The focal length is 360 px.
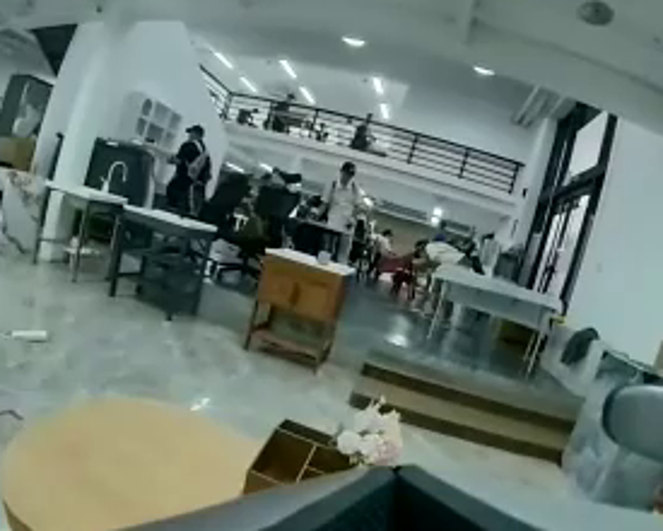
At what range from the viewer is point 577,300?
10.422ft

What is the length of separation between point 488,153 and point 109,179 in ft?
15.931

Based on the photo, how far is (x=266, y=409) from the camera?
1853 mm

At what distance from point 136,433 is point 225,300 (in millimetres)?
2295

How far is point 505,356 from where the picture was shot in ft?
10.611

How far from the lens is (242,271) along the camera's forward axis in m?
3.536

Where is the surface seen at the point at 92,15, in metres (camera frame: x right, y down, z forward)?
(-2.617, -2.654, 3.203)

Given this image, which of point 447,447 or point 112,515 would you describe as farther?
point 447,447

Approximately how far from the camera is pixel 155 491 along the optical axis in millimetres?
586

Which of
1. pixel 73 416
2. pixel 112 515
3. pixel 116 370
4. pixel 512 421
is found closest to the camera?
pixel 112 515

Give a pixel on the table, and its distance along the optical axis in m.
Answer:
[121, 464], 0.623 m

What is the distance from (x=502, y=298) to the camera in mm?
3124

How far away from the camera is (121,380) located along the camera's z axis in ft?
5.630

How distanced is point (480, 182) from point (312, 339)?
3.783m

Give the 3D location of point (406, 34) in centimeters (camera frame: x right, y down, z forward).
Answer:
(52.4, -175.9, 247.1)

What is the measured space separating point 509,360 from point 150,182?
410.8cm

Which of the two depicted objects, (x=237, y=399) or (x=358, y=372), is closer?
(x=237, y=399)

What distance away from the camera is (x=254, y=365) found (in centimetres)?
235.6
